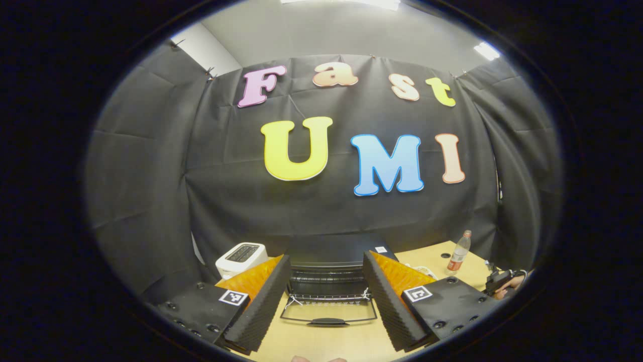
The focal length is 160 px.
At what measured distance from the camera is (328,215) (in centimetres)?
71.1

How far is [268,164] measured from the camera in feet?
2.325

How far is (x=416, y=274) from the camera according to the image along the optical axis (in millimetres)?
85

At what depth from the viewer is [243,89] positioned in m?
0.720

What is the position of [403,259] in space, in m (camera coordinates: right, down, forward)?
(0.388, 0.406, 0.617)

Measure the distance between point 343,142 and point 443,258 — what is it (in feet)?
2.642

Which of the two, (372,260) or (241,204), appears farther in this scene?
(241,204)

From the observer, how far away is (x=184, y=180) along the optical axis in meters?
0.675

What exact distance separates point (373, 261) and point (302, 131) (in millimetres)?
710

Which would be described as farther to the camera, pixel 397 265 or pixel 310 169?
pixel 310 169

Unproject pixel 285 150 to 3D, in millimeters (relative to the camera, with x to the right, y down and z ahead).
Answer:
(-165, -179, 705)

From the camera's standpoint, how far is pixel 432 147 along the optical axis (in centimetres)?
67.2

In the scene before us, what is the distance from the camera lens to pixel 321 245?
51.9 cm

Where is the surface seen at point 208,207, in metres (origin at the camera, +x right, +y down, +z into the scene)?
(-0.633, 0.144, 0.727)

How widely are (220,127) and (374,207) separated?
37.06 inches

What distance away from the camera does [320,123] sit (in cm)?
69.9

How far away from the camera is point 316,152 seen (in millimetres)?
696

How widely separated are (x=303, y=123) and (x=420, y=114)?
63.0cm

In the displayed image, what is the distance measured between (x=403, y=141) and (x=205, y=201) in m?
1.101

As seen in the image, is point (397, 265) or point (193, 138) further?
point (193, 138)

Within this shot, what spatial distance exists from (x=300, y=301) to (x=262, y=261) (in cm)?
23.0
